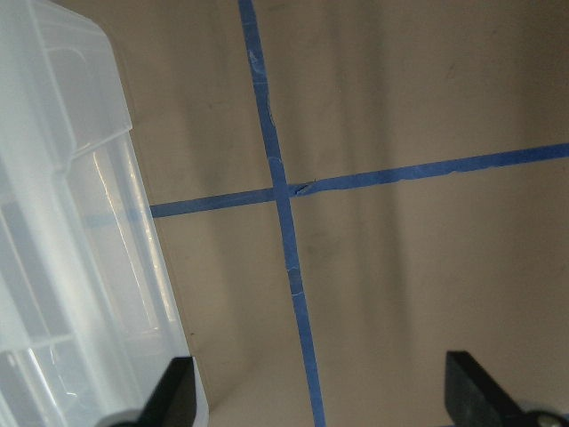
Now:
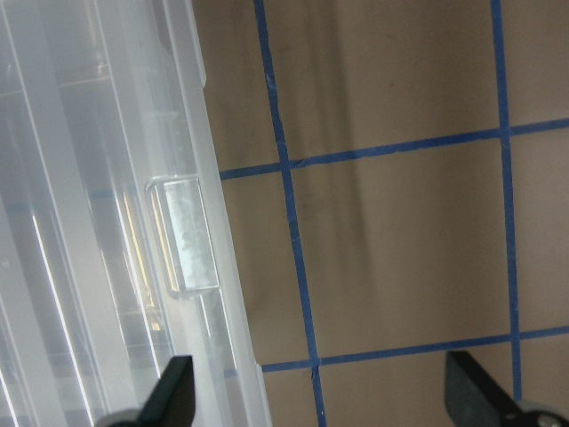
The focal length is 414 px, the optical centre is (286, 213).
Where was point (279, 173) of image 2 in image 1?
[273, 202]
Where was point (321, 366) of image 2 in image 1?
out of view
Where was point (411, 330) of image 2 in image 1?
hidden
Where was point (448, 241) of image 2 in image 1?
[520, 297]
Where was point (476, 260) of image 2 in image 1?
[558, 322]
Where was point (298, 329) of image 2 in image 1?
[302, 405]
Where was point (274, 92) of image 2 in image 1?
[262, 78]
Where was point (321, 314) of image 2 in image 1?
[334, 388]
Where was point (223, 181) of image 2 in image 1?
[190, 214]
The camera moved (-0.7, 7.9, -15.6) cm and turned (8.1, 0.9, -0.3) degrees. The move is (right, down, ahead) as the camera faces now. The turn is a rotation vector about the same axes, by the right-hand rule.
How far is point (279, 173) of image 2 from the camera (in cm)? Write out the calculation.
Same point in image 1: (273, 202)
Lens distortion: small
With the camera's turn undone = (273, 202) rotated by (-8.1, -0.9, 0.3) degrees = (266, 261)
Shift in y = 261 − 173 = 88 px
Pixels from centre = 261 − 213 = 48 px
Depth = (focal length × move down − pixels from centre × move ahead) ÷ shift = (414 × 7.9 − 48 × (-15.6)) ÷ 88 = (3270.6 − (-748.8)) ÷ 88 = 4019.4 ÷ 88 = 45.7 cm
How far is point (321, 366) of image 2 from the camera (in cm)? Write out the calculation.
Same point in image 1: out of view, so can't triangulate
Depth by eye ≈ 49.7 cm
